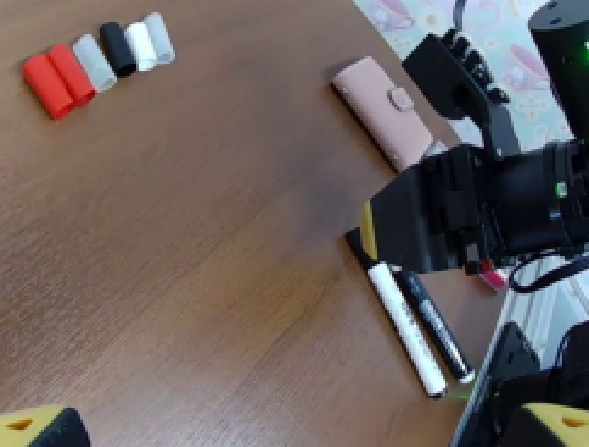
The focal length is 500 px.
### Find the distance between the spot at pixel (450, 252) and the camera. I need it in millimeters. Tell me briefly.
The depth of the spot at pixel (450, 252) is 261 millimetres.

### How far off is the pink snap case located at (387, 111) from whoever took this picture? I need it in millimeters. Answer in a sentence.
The pink snap case located at (387, 111) is at a depth of 431 millimetres.

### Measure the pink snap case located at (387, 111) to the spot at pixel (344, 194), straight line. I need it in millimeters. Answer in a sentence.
The distance separating the pink snap case located at (387, 111) and the spot at pixel (344, 194) is roughly 106 millimetres.

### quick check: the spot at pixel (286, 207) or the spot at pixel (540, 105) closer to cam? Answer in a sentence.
In the depth comparison of the spot at pixel (286, 207) and the spot at pixel (540, 105), the closer one is the spot at pixel (286, 207).

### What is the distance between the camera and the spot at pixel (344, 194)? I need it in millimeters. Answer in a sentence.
Measured from the camera, the spot at pixel (344, 194) is 375 millimetres away.

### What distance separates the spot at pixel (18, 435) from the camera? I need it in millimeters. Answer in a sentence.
The range from the camera to the spot at pixel (18, 435) is 71 millimetres.

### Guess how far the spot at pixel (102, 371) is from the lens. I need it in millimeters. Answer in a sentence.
The distance between the lens and the spot at pixel (102, 371) is 219 millimetres.

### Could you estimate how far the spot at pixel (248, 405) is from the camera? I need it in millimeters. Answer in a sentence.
Relative to the camera, the spot at pixel (248, 405) sits at a depth of 259 millimetres.

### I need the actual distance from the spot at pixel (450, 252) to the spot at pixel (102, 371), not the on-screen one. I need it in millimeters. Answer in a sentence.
The actual distance between the spot at pixel (450, 252) and the spot at pixel (102, 371) is close to 191 millimetres.

